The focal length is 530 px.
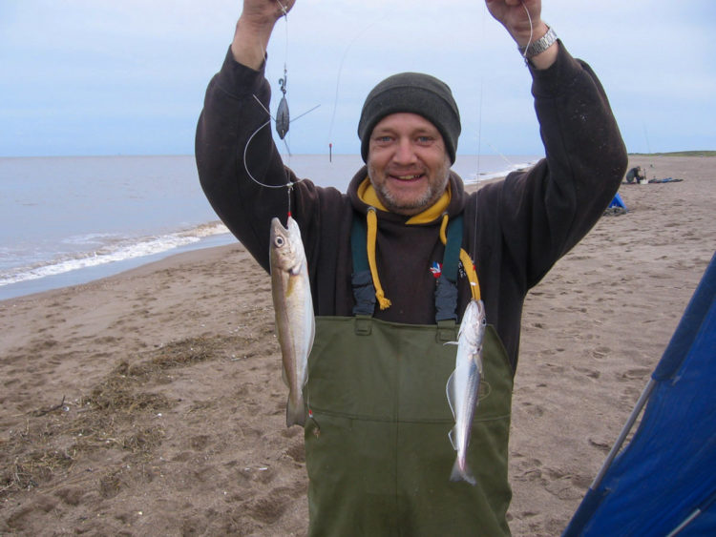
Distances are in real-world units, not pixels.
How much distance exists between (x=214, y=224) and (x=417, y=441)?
22867mm

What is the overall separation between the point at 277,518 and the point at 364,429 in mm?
2073

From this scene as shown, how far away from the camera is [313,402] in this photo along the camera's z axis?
7.68 ft

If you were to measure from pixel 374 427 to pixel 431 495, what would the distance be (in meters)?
0.37

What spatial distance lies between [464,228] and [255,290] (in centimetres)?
814

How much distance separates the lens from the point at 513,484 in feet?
13.4

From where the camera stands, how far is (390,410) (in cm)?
220

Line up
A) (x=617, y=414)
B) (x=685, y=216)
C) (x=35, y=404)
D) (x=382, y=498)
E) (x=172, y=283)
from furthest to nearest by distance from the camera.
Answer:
(x=685, y=216)
(x=172, y=283)
(x=35, y=404)
(x=617, y=414)
(x=382, y=498)

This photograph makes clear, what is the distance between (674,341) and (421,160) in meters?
1.42

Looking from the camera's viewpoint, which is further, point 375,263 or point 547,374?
point 547,374

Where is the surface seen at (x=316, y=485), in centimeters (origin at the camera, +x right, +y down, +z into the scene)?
(-18, 96, 235)

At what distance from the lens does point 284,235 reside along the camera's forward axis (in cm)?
213

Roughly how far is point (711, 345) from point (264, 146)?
84.5 inches

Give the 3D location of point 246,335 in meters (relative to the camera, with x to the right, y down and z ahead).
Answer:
(-1.58, 0.95, 7.59)

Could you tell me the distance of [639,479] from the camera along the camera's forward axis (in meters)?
2.63

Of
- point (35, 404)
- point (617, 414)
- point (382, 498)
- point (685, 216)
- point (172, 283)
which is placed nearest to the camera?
point (382, 498)

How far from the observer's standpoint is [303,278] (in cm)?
217

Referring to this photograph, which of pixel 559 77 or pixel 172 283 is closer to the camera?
pixel 559 77

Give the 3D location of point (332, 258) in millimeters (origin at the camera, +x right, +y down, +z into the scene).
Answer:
(-120, -45, 2533)

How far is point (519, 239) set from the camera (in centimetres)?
247

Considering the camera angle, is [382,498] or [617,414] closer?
[382,498]

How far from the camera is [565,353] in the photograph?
6.23 m

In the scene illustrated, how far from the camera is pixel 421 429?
221 centimetres
